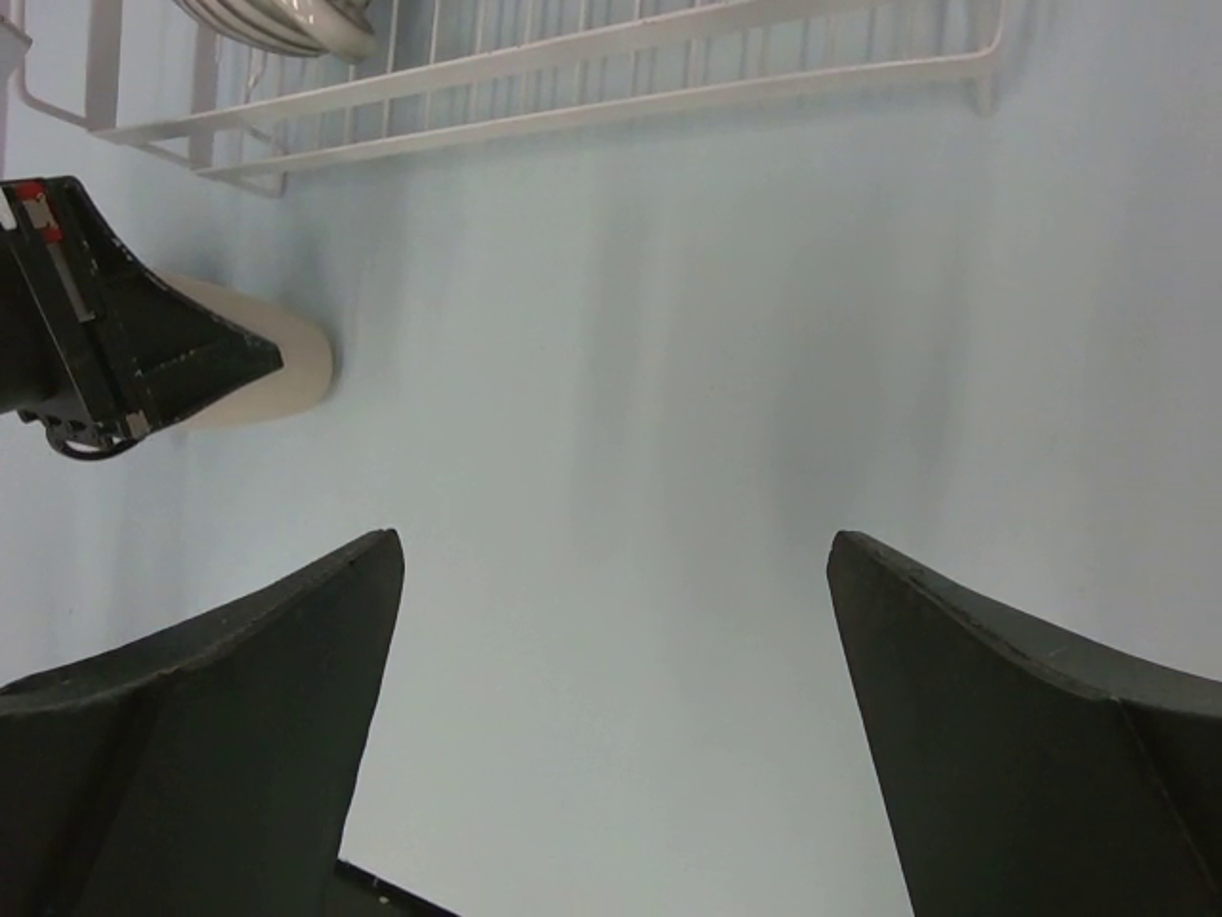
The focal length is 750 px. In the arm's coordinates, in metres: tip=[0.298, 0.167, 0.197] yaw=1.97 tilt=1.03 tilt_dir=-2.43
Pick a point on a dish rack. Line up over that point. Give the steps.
Dish rack: pixel (464, 71)
Spot straight below the gripper: (819, 527)
Error right in the image ~ -0.093 m
Error up in the image ~ 0.162 m
Image right, in the arm's axes = (cos(yaw), sin(yaw)) = (cos(1.97), sin(1.97)) = (-0.389, 0.921)
Image up, in the arm's axes = (-sin(yaw), cos(yaw)) = (-0.921, -0.389)
Move = error right * image right + error up * image up = -0.093 * (-0.389, 0.921) + 0.162 * (-0.921, -0.389) = (-0.113, -0.149) m
Target = tip + move = (0.298, 0.167) + (-0.113, -0.149) = (0.185, 0.018) m
Distance to move = sqrt((-0.113)**2 + (-0.149)**2) = 0.187 m
Lined up to begin with (within 0.02 m)? 0.187 >= 0.02, so no
